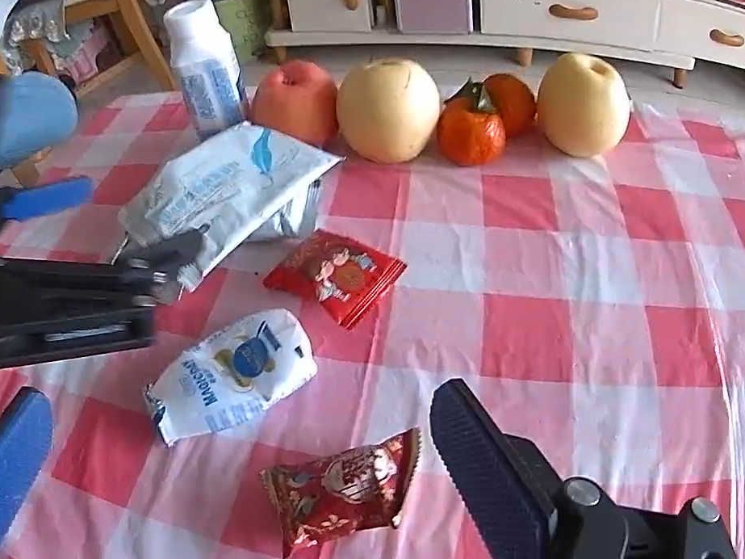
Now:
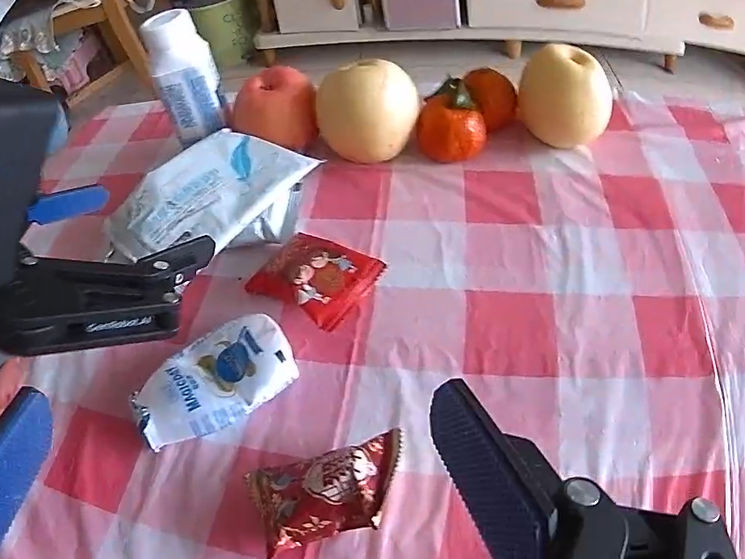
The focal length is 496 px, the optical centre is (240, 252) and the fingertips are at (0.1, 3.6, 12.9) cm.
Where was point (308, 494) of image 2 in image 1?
[327, 492]
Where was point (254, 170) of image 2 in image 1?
[275, 164]
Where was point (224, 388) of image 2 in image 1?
[242, 384]
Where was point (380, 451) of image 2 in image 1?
[400, 450]
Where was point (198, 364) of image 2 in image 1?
[215, 358]
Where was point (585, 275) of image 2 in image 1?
[600, 283]
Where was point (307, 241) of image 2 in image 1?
[327, 238]
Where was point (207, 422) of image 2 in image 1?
[224, 417]
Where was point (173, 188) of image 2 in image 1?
[193, 179]
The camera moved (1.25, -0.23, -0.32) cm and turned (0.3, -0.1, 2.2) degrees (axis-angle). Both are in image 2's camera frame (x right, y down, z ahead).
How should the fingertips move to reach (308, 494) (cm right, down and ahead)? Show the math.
Match in image 1: (327, 492)
Lens distortion: too large to triangulate
Estimated depth: about 19.8 cm
Right of the camera: about 3.0 cm
Down from the camera: about 10.7 cm
From the fingertips = (right, down, depth) - fingertips = (3.0, 10.7, 19.8) - (0.1, 3.6, 12.9) = (2.9, 7.1, 6.9) cm
Would the fingertips close on that exact spot? no
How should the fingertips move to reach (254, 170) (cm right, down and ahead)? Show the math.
Match in image 1: (275, 164)
Lens distortion: small
With the camera's turn undone = (275, 164) rotated by (-0.3, 0.1, -2.2) degrees = (272, 165)
Disparity in x = 272 - 254 = 18 px
Pixels from centre = 272 - 240 = 32 px
Depth = (focal length * move right - pixels from centre * move ahead) / disparity = (496 * 1.25 - 32 * (-0.32)) / 18 = (620 - (-10.24)) / 18 = 630.24 / 18 = 35.0 cm
Right of the camera = (x - centre x) * depth / focal length = (254 - 240) * 35.0 / 496 = 1.0 cm
Down from the camera = (y - centre y) * depth / focal length = (170 - 252) * 35.0 / 496 = -5.8 cm
From the fingertips = (right, down, depth) - fingertips = (1.0, -5.8, 35.0) - (0.1, 3.6, 12.9) = (0.9, -9.4, 22.1) cm
Would the fingertips close on that exact spot? no
